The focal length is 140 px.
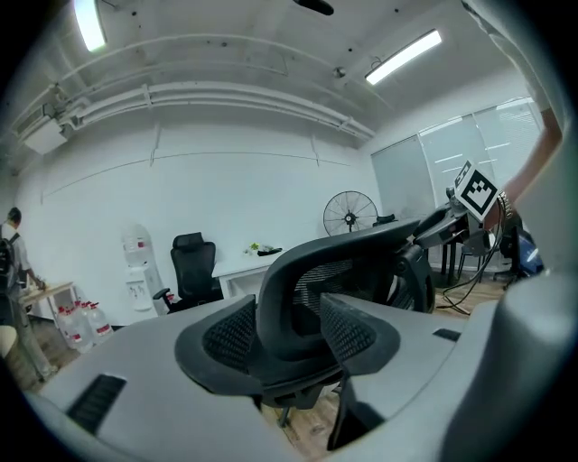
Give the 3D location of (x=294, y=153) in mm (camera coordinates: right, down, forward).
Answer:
(109, -1359, 2268)

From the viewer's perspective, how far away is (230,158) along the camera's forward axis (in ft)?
5.82

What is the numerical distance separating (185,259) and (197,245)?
0.765ft

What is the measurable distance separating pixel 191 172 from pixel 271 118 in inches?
68.73

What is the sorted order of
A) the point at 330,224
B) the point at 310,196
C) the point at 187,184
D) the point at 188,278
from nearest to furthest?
the point at 188,278
the point at 187,184
the point at 330,224
the point at 310,196

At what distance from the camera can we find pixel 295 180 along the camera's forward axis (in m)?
2.22

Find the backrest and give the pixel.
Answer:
(302, 265)

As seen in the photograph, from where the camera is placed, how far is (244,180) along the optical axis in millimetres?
1842

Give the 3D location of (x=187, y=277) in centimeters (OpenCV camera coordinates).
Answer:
(-119.0, 57.0, 133.6)

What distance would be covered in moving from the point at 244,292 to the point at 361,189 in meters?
3.32

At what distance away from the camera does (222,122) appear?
1737 millimetres

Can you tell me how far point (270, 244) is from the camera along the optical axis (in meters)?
1.95

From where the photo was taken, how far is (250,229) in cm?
183.8

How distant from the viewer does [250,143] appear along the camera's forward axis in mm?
1920

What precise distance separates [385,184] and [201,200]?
11.671 ft

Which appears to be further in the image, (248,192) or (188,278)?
(248,192)

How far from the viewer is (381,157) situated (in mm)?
2581
